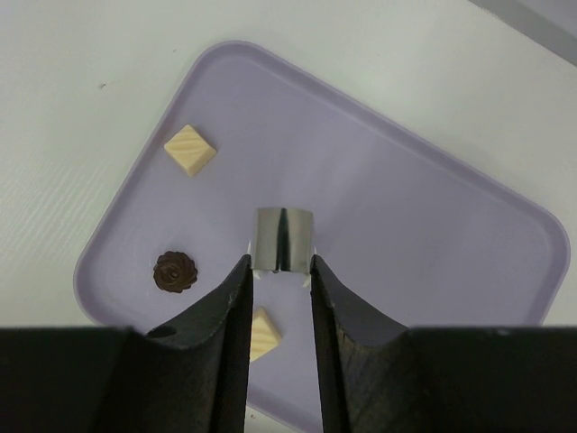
Is the right half of the image free of the part of the tray at pixel x=406, y=207?
=> no
If you ran np.fliplr on the photo, which side would the tray at pixel x=406, y=207 appear on, left or right?
=> left
Suppose the left side of the image were blacked out. Would the cream square be hidden?
=> yes
